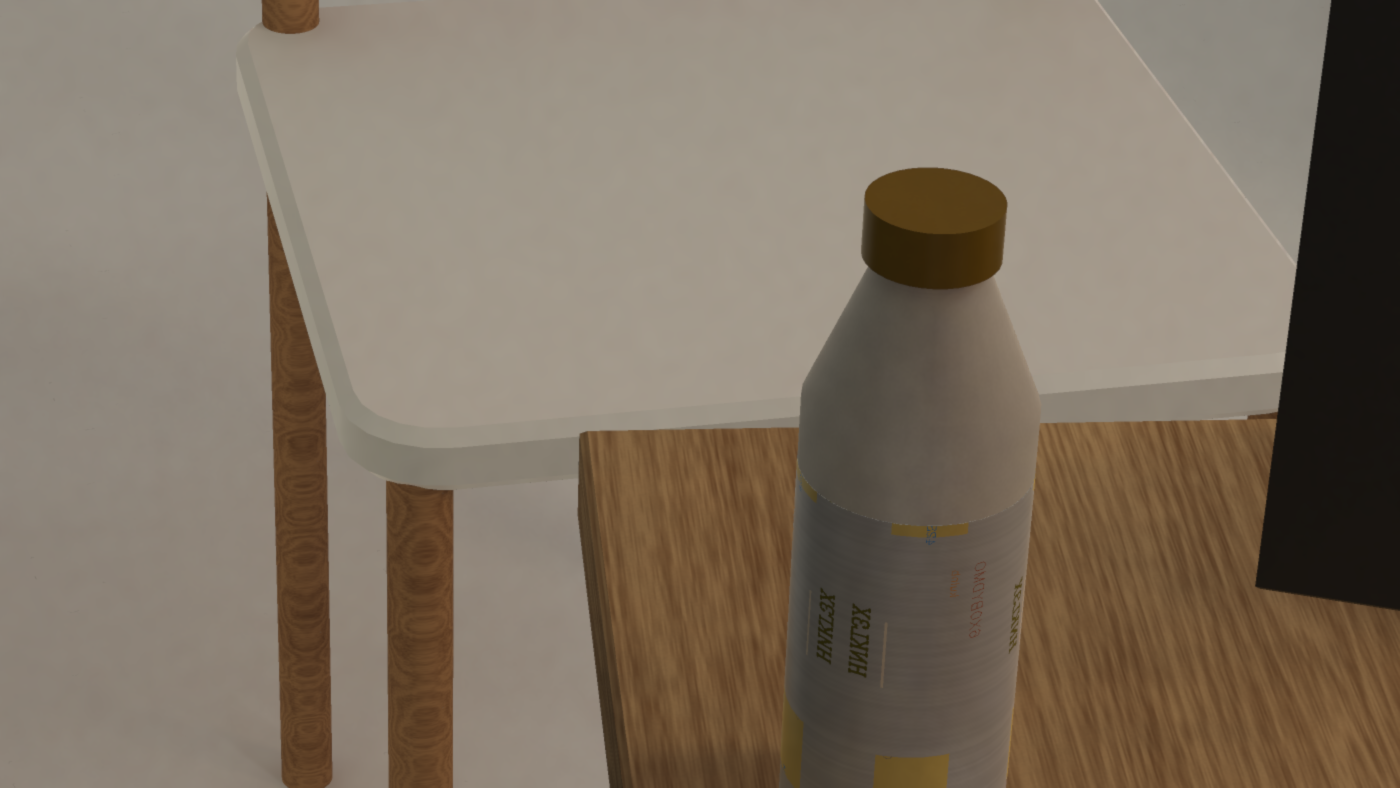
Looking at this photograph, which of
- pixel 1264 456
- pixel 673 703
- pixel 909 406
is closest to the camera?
pixel 909 406

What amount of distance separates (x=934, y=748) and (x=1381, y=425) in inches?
5.50

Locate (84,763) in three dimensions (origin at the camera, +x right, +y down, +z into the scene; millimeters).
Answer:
(-341, 205, 2129)

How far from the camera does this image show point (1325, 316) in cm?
74.8

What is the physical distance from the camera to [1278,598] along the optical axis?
966 millimetres

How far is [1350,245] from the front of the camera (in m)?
0.739

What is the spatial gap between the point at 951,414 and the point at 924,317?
21 mm

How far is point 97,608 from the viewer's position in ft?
7.416

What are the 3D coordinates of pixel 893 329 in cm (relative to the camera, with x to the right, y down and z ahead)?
(4.0, -1.3, 80.3)

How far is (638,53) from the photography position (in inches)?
73.76

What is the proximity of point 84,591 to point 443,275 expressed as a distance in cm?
67.4

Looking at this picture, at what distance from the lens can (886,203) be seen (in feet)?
2.627

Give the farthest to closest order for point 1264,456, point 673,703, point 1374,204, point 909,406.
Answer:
1. point 1264,456
2. point 673,703
3. point 909,406
4. point 1374,204

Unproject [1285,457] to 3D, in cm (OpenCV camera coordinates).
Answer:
(11.7, 1.3, 76.6)

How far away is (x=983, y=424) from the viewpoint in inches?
31.77

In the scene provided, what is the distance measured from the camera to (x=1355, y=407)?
29.78 inches

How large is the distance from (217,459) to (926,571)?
1.627 m

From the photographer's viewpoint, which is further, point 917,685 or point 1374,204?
point 917,685

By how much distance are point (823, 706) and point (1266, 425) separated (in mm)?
239

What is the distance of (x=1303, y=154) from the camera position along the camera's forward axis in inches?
111.26

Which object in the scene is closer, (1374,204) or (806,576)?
(1374,204)

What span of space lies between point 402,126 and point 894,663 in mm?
999

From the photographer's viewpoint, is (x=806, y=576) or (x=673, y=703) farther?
(x=673, y=703)
